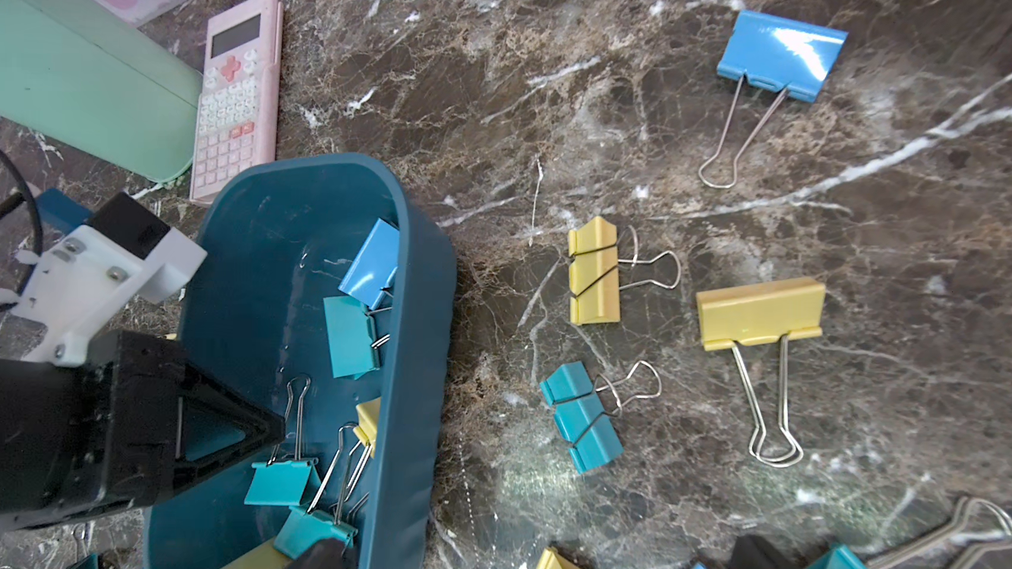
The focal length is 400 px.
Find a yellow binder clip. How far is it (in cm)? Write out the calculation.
Position in the image: (769, 312)
Opposite edges: (759, 284), (783, 466)
Size in the image = sqrt((783 - 759)^2 + (466 - 284)^2) = 184 px
Physical size ≈ 8.2 cm
Depth = focal length * physical size / size in the image = 400 * 8.2 / 184 = 17.8 cm
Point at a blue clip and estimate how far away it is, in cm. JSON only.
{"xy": [368, 280], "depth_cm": 25.9}
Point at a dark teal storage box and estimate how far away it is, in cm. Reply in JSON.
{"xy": [289, 220], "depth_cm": 27.3}
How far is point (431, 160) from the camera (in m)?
0.277
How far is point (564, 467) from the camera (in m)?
0.223
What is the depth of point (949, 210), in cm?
18.1
